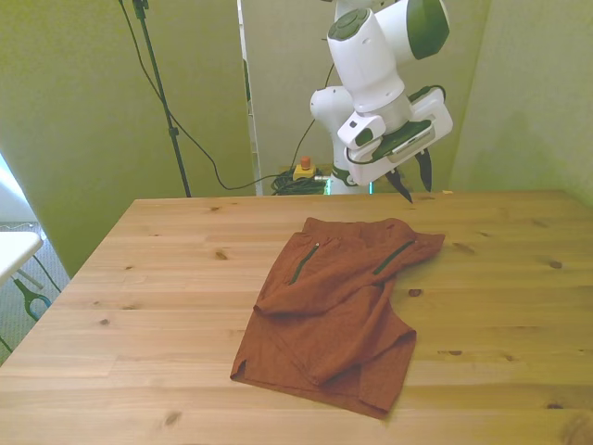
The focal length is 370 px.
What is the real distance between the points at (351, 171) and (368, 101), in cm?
12.5
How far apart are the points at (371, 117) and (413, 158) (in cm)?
14.6
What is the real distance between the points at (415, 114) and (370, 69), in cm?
13.0
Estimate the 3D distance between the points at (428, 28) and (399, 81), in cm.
8.3
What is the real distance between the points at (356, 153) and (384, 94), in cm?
10.4
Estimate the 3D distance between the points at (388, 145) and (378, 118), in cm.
6.9
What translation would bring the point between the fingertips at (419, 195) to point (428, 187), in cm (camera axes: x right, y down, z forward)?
1.2, -1.3, -1.7
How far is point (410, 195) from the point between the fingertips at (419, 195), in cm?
3.1
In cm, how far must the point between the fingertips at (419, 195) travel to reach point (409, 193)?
3.4
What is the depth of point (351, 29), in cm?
51.9
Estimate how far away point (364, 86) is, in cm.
55.4
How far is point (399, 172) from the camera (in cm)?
67.5
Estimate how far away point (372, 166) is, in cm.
64.6
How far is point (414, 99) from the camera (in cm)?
61.7
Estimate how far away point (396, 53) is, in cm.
59.0
